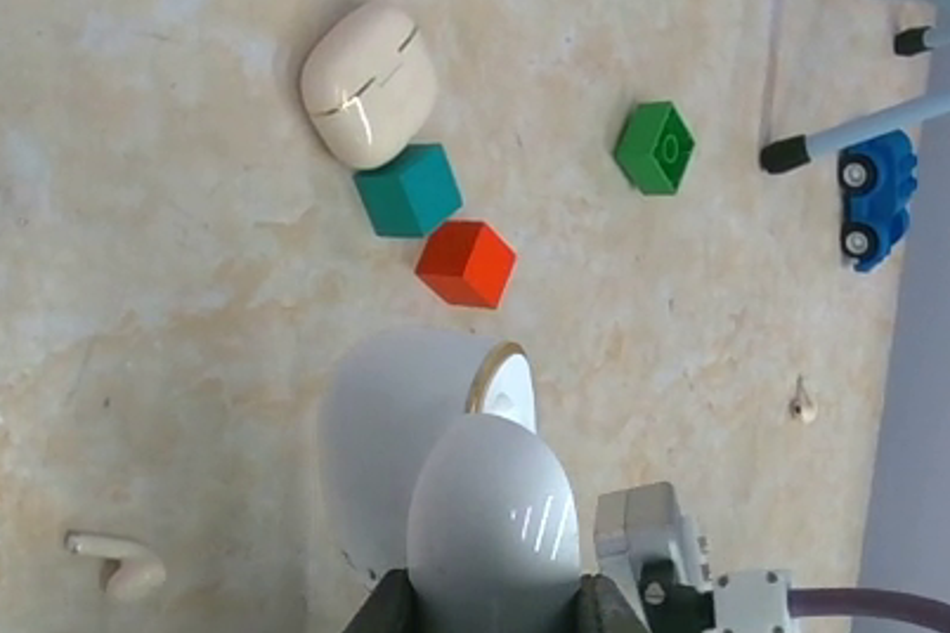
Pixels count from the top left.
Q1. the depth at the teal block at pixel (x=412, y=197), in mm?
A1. 360 mm.

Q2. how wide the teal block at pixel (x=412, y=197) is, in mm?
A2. 33 mm.

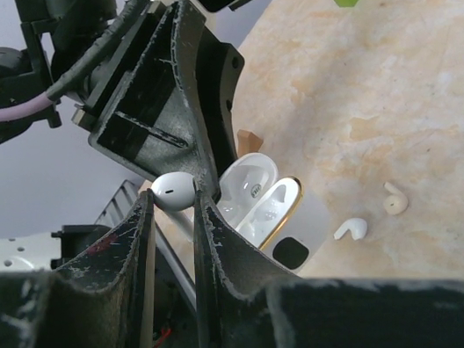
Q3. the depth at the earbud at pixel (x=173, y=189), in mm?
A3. 144 mm.

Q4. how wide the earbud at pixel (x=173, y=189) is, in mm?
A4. 15 mm.

